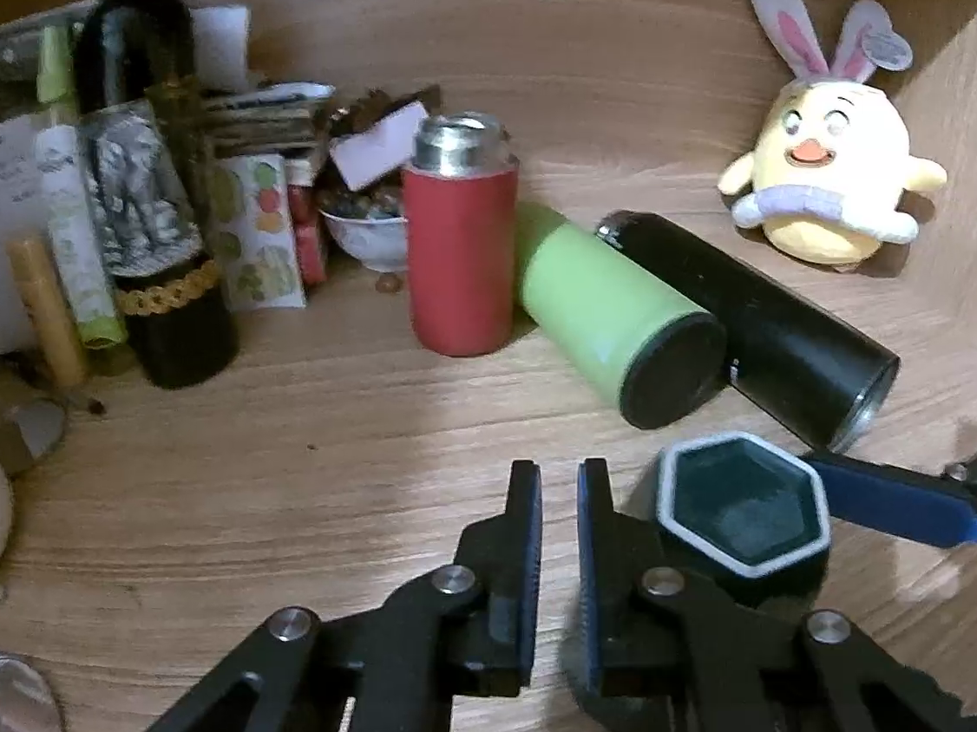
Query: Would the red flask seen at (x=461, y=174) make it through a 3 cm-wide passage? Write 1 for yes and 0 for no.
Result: 0
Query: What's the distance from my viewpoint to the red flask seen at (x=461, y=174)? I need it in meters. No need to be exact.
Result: 0.24 m
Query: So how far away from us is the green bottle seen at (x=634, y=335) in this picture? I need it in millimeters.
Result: 232 mm
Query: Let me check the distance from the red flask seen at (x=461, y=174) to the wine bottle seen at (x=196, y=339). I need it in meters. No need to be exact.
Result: 0.17 m
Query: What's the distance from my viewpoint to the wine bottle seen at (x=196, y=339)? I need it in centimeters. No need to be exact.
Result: 24 cm
